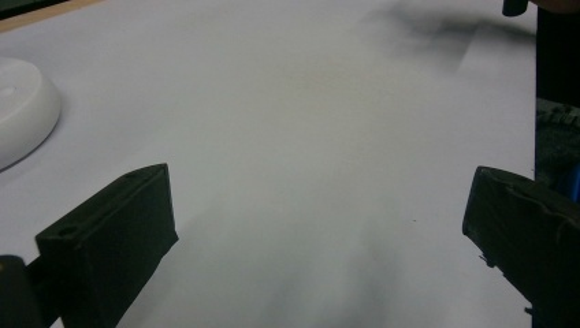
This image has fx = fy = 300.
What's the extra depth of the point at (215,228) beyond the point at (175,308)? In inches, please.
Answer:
1.1 inches
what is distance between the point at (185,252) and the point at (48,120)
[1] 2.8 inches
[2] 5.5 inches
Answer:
2
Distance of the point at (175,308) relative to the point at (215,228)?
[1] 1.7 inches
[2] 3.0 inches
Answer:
1
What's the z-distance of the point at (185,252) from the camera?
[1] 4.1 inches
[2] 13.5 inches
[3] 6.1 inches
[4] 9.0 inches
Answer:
3
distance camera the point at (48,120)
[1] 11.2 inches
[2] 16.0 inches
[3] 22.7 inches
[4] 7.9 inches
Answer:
4
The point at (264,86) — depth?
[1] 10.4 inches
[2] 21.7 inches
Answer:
1
